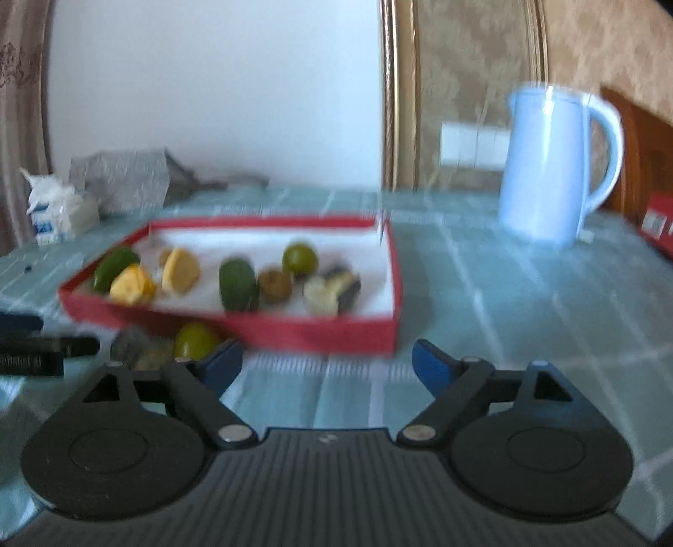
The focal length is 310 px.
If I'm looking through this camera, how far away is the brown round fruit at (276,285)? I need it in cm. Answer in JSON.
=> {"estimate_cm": 26}
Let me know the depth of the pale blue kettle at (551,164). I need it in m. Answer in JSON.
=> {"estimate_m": 0.35}
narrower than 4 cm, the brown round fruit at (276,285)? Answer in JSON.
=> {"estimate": true}
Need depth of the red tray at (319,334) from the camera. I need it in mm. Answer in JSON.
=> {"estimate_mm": 197}
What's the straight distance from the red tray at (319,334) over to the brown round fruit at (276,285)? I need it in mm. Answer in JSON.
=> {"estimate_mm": 76}
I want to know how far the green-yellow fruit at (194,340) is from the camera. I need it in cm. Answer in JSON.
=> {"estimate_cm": 18}
